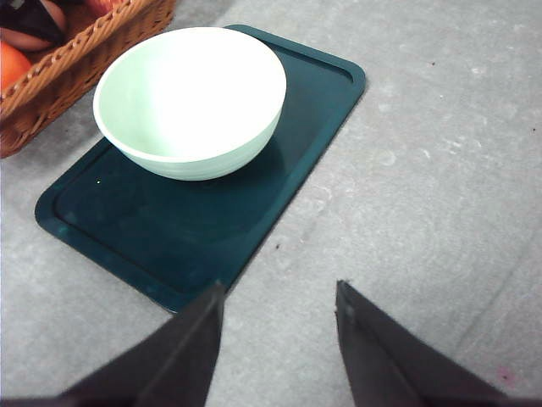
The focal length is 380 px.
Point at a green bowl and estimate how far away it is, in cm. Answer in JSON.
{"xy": [190, 102], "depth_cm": 31.8}
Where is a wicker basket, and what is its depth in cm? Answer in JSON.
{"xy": [77, 59], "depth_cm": 30.0}
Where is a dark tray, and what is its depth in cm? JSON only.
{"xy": [279, 178], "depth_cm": 29.7}
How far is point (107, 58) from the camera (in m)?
0.347
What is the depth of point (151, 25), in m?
0.376
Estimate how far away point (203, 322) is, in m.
0.097
